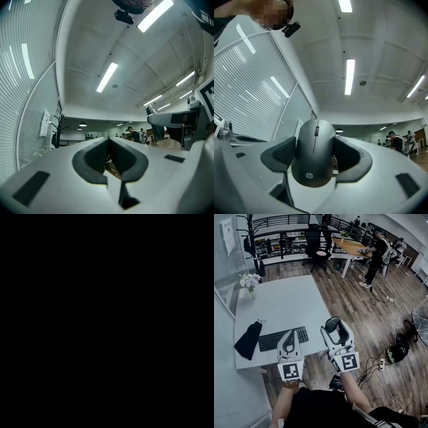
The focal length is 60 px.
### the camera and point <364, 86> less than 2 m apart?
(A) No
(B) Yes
(A) No

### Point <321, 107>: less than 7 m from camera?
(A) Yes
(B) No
(A) Yes

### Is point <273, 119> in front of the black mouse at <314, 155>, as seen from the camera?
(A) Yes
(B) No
(B) No

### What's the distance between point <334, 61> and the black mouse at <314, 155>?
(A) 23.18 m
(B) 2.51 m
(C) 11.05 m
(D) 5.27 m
(B) 2.51 m

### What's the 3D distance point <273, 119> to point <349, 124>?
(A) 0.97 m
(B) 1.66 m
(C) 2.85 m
(C) 2.85 m

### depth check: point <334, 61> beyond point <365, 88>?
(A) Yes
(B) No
(B) No

